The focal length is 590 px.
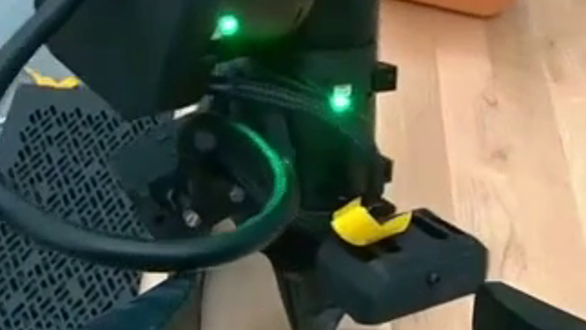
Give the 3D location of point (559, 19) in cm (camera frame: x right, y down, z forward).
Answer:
(24.0, -13.0, 53.2)

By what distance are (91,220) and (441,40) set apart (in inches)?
16.29

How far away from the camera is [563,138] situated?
44.8 centimetres

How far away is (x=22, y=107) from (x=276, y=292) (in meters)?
0.519

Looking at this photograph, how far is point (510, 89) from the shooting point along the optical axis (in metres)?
0.471

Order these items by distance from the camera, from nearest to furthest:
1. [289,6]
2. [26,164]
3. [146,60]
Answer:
1. [146,60]
2. [289,6]
3. [26,164]

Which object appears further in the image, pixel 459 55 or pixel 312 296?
pixel 459 55

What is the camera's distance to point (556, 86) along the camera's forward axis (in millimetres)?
481

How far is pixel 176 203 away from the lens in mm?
223

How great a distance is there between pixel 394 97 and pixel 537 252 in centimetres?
15.3

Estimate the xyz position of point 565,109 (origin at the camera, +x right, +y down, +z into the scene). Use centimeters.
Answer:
(21.6, -4.3, 46.7)

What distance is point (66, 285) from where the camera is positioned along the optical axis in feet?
1.967

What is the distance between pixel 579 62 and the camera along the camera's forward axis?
503 mm

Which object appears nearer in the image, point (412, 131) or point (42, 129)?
point (412, 131)

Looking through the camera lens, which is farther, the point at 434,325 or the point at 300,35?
the point at 434,325

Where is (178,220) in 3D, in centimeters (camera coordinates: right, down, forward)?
(-4.4, 2.1, 22.4)

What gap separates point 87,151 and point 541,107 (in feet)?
1.638

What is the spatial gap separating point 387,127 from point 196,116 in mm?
240

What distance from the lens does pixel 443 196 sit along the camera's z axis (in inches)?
15.76

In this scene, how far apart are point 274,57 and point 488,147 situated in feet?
0.865

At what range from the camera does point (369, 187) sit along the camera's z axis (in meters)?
0.230

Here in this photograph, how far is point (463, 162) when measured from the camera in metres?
0.420

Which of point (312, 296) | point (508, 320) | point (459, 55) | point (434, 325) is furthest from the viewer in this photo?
point (459, 55)
